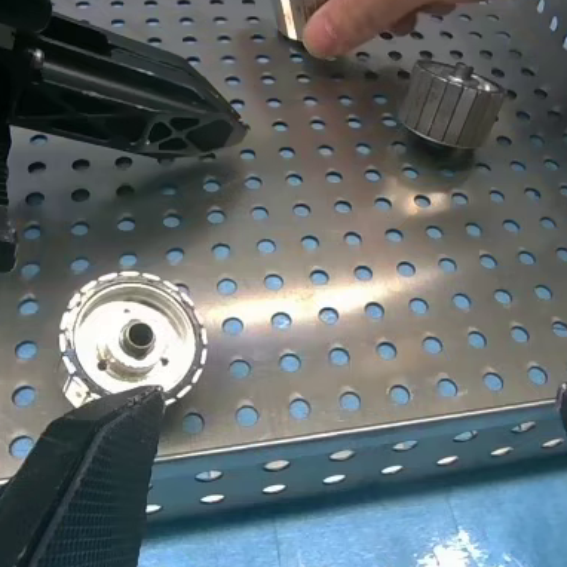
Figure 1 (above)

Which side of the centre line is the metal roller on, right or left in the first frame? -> Right
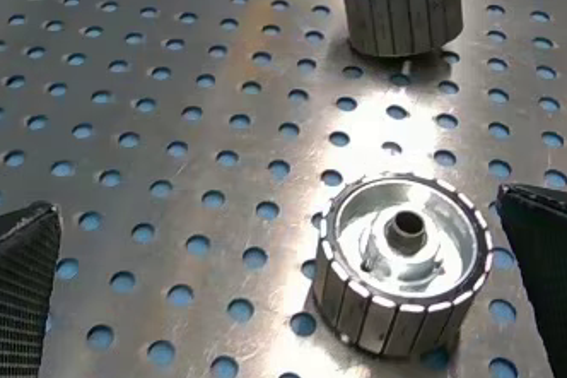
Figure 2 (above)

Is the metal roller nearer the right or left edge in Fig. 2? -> Right
